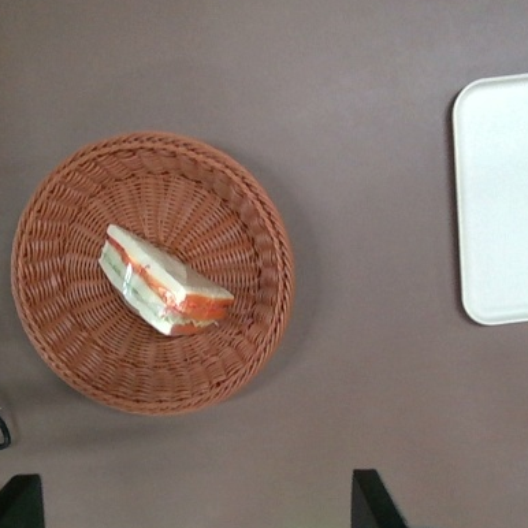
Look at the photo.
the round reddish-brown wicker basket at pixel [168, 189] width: 291 mm
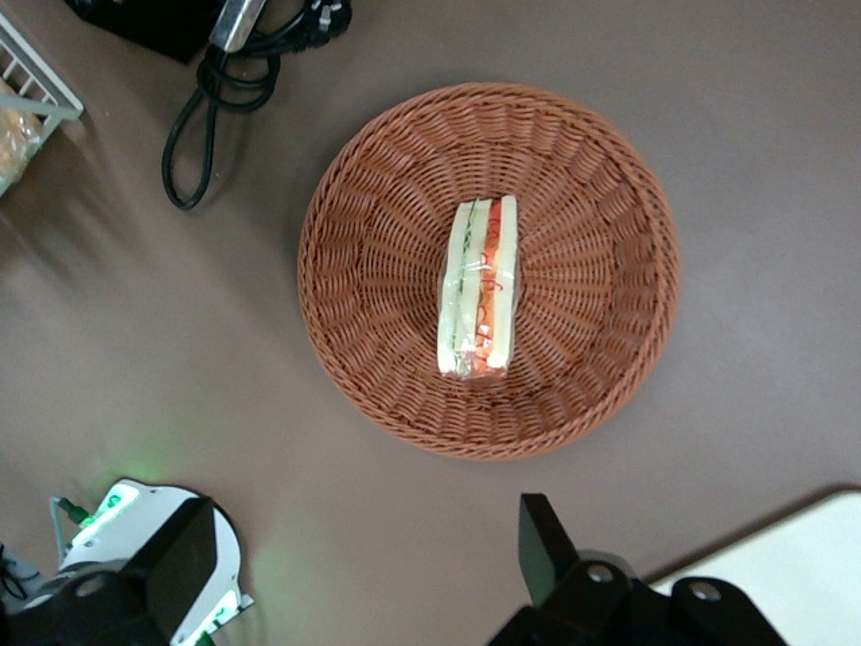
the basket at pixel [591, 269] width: 290 mm
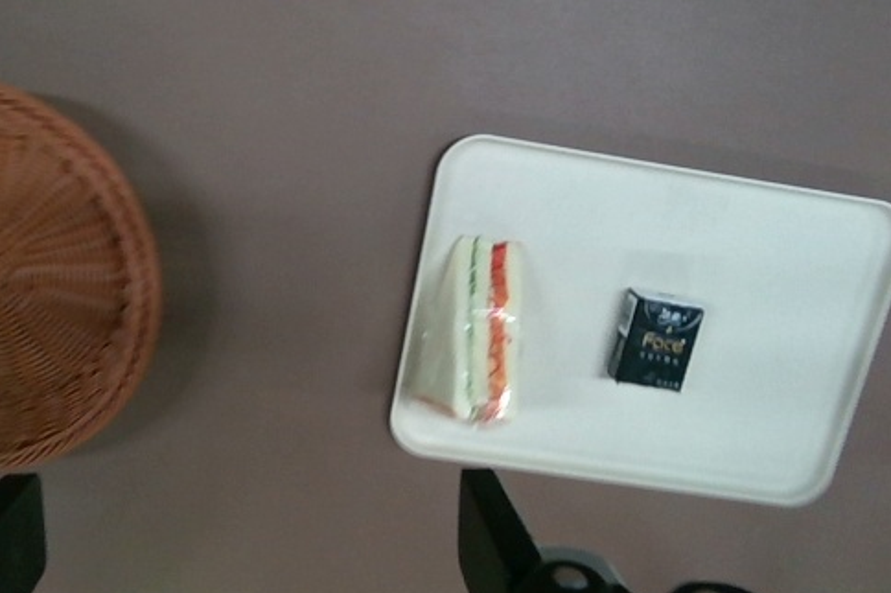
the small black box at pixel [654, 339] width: 58 mm
